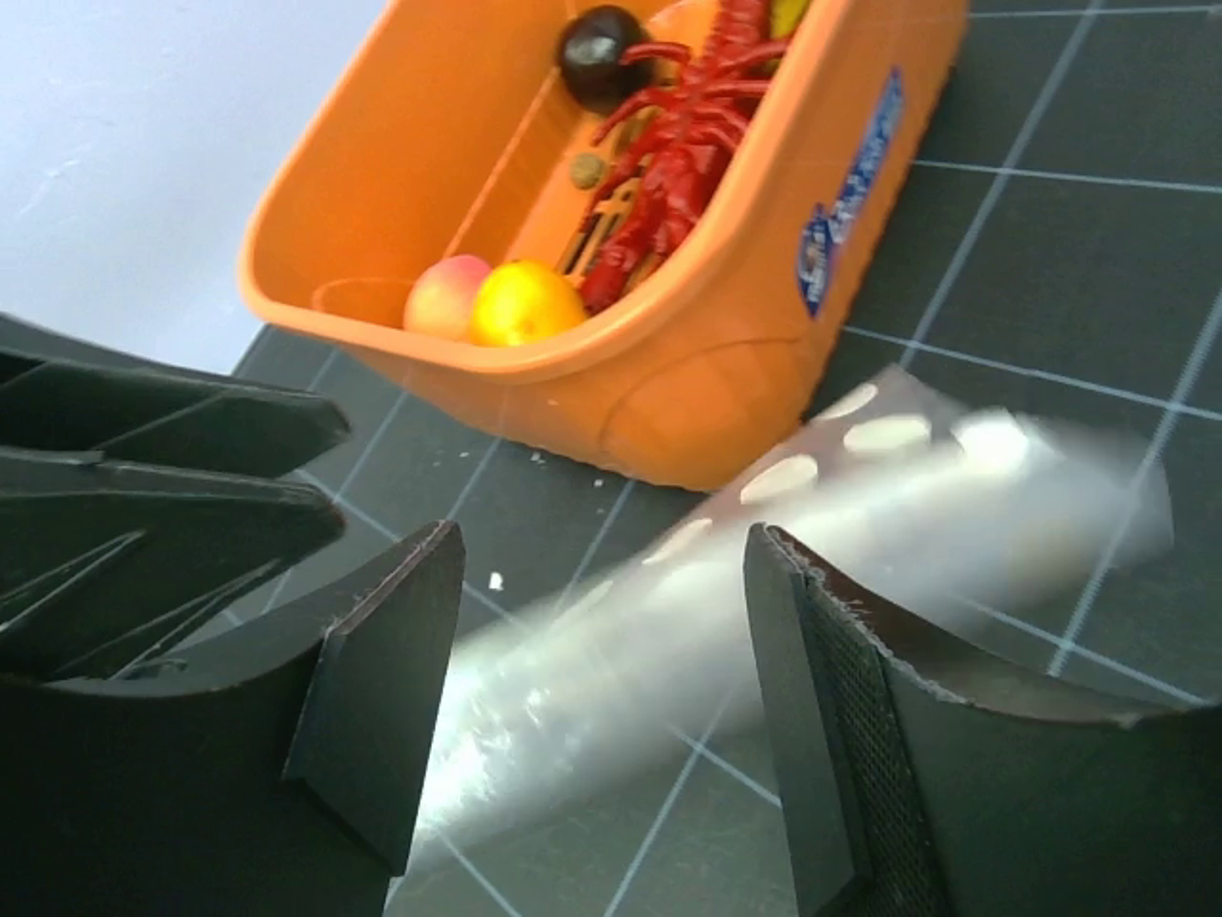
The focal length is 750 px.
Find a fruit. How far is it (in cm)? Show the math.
Pixel: (527, 304)
Edges: (476, 302), (581, 302)
Apparent size = 581 − 476 = 105 px
Real size ≈ 5.0 cm
Distance from the camera = focal length × real size ÷ apparent size = 750 × 5.0 ÷ 105 = 35.7 cm
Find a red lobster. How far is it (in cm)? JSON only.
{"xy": [701, 123], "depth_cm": 40.3}
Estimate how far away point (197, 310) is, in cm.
65.2
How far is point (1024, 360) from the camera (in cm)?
33.4
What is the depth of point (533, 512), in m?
0.429
